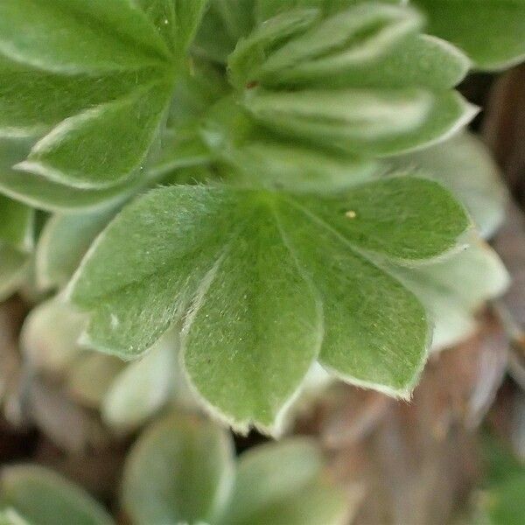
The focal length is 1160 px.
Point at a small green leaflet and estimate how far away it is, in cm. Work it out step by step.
Position in the image: (269, 285)
Endpoints: (73, 299), (454, 243)
Apparent span = sqrt((454 - 73)**2 + (299 - 243)**2) = 385 px
Actual span ~ 2.1 cm
Distance = focal length * actual span / apparent span = 1160 * 2.1 / 385 = 6.3 cm
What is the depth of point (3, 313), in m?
0.084
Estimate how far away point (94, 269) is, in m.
0.063
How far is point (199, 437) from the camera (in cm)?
8.4
